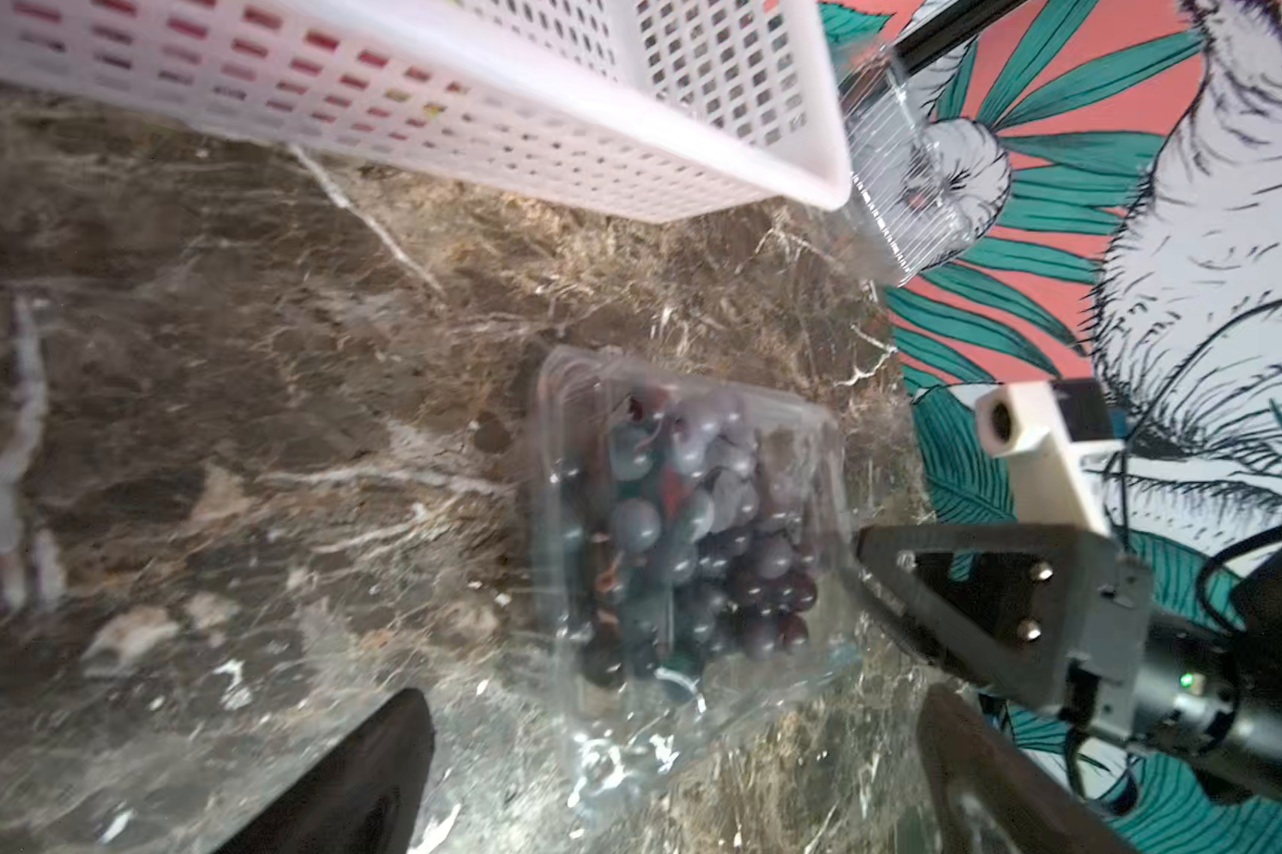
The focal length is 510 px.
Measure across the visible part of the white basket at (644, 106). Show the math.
Real size ≈ 27.8 cm
Edges: (124, 106), (838, 106)
Size in the image = 838 − 124 = 714 px
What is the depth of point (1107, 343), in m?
0.514
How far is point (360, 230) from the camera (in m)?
0.184
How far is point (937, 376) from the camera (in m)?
0.624
